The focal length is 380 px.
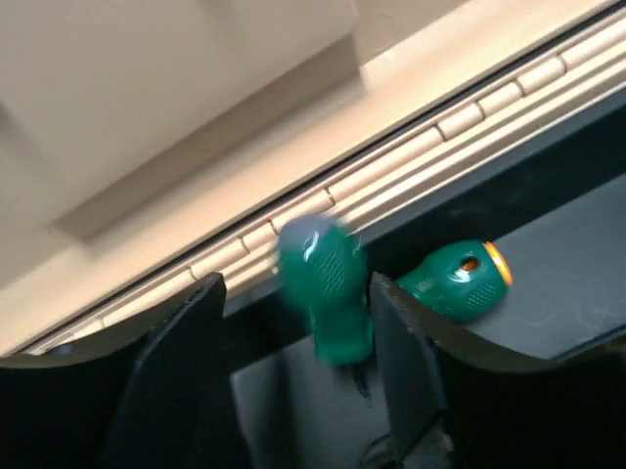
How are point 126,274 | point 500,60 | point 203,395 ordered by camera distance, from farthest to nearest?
point 126,274 > point 500,60 > point 203,395

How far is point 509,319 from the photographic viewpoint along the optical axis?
17.7cm

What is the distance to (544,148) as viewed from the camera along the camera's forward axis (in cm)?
16.5

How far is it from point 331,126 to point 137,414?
0.478ft

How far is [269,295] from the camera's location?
18.2 cm

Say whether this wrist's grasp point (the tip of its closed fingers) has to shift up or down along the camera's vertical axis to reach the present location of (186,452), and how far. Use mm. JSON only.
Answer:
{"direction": "down", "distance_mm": 45}

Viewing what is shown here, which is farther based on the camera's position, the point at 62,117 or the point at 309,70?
the point at 309,70

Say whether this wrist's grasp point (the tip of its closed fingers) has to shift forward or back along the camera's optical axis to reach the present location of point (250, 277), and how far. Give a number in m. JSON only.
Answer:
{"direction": "forward", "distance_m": 0.038}

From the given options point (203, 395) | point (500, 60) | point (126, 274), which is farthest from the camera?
point (126, 274)

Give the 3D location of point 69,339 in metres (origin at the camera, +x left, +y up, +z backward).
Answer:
(0.131, -0.054, -0.205)

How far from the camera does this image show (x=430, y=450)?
81 mm

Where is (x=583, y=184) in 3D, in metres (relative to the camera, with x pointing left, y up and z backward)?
(-0.131, 0.027, -0.184)

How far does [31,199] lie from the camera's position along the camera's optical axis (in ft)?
0.539

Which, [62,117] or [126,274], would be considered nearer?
[62,117]

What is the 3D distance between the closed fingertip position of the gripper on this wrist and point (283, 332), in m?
0.064

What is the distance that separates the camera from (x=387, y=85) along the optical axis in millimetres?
180

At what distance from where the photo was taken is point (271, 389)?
0.209 metres

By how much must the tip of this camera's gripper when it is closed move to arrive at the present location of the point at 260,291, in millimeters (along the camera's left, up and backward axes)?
(19, -8, -34)

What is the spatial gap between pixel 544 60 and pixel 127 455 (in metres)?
0.207

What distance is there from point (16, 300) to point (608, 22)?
32.7cm

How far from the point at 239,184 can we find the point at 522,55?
14.1cm

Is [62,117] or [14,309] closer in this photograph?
[62,117]

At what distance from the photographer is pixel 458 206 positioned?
174 mm

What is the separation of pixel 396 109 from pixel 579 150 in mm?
84

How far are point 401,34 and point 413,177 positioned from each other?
0.221 feet

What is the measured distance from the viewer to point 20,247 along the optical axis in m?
0.203

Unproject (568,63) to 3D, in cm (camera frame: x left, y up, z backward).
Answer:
(-11.2, 7.8, -16.6)
